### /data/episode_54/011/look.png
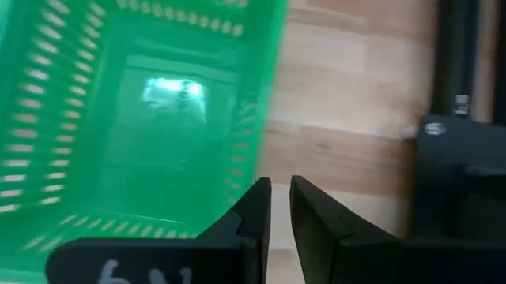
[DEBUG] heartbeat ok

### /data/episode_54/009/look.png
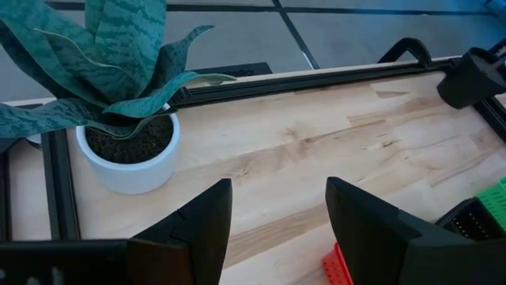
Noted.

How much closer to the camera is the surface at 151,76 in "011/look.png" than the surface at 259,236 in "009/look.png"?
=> 15.4 cm
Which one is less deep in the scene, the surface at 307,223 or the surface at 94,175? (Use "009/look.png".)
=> the surface at 94,175
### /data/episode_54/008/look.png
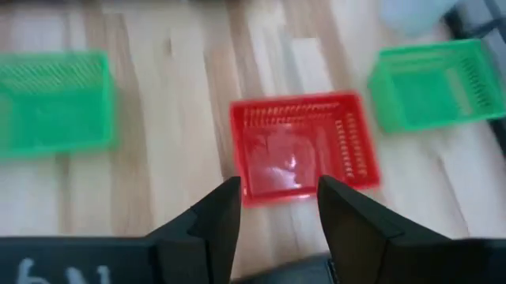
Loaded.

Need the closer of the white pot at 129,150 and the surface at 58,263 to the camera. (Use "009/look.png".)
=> the surface at 58,263
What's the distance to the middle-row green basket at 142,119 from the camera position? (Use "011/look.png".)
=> 16.7 cm
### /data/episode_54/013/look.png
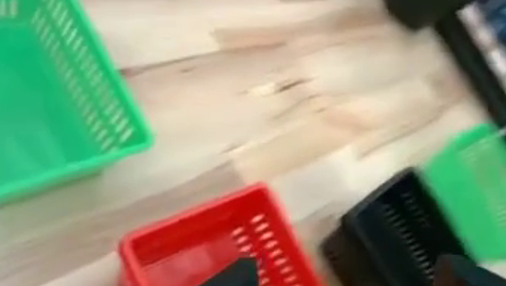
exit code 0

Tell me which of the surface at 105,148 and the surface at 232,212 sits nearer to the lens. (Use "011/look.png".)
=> the surface at 232,212
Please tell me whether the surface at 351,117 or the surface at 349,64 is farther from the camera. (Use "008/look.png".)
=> the surface at 349,64
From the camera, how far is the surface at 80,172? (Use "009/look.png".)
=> 29.6 cm
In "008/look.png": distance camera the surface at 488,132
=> 38.6 cm
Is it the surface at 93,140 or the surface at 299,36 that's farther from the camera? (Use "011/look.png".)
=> the surface at 299,36
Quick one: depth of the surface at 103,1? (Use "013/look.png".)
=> 42.8 cm
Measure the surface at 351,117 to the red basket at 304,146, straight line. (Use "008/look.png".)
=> 7.2 cm
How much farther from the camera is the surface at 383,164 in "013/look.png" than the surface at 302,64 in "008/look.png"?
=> 12.9 cm
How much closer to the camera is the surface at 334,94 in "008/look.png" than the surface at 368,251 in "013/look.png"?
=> 6.5 cm
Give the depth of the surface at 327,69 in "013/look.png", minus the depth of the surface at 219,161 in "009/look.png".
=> 19.8 cm
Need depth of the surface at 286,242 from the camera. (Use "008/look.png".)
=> 31.1 cm
